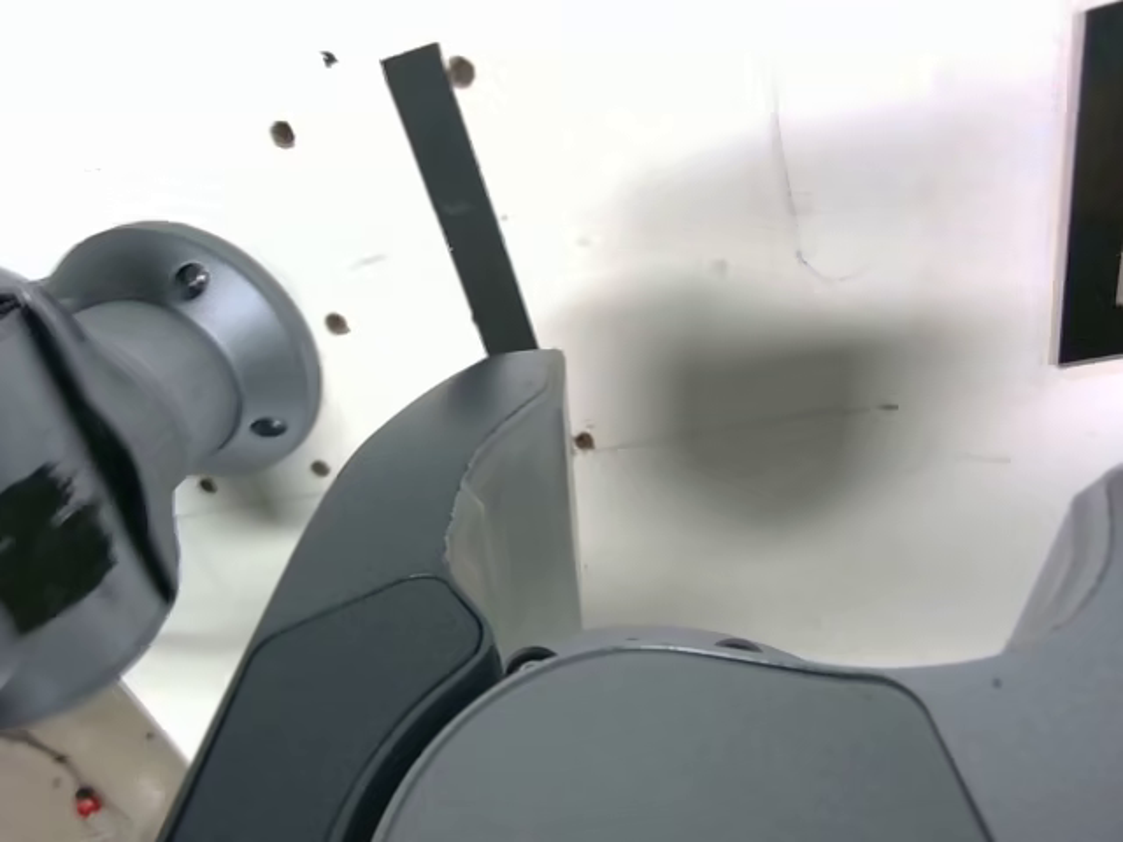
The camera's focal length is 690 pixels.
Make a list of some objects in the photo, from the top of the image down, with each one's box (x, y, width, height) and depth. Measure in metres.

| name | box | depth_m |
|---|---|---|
| black strip | [1058, 4, 65, 361] | 0.218 |
| black strip | [383, 44, 154, 310] | 0.212 |
| black strip | [23, 307, 152, 298] | 0.201 |

